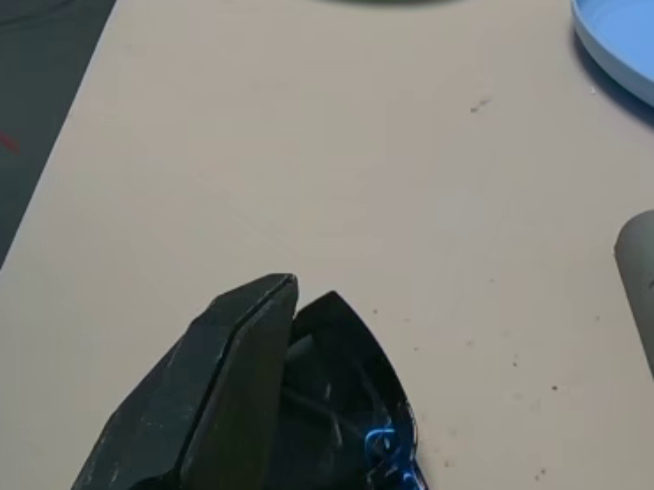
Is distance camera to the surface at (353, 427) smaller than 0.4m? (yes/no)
Yes
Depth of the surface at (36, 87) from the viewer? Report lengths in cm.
141.5cm
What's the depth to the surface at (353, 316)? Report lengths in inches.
8.1in
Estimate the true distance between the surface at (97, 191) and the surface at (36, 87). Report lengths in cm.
127.8cm
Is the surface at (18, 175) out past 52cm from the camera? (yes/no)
Yes
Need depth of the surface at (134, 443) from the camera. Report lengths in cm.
8.3cm
